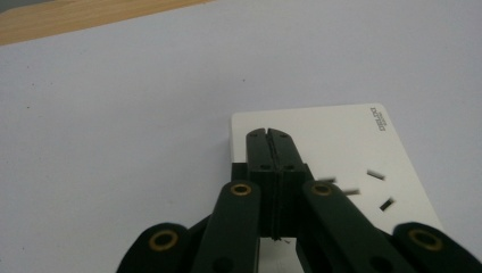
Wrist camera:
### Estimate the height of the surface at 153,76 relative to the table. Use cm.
Its height is 0.0 cm.

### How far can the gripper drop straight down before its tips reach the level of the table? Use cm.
The drop is 3.0 cm.

